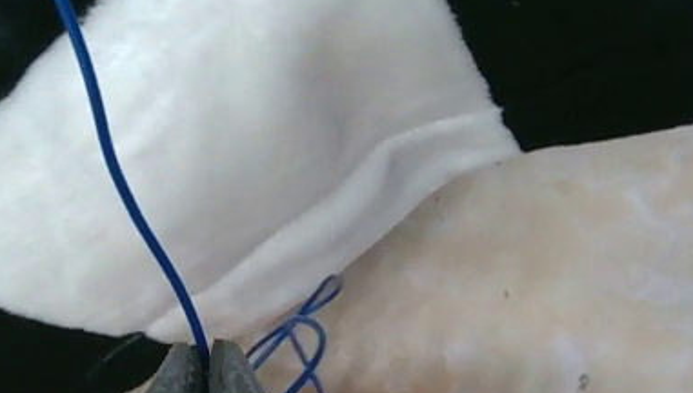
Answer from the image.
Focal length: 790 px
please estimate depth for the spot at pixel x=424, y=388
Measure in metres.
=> 0.328 m
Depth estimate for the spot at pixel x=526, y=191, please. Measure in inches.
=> 13.3 in
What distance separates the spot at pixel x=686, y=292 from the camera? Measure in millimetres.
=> 321 mm
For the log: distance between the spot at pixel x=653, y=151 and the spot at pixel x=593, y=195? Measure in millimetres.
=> 28 mm
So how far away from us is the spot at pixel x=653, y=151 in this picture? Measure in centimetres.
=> 33.3 cm
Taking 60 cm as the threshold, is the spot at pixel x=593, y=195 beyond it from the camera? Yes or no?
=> no
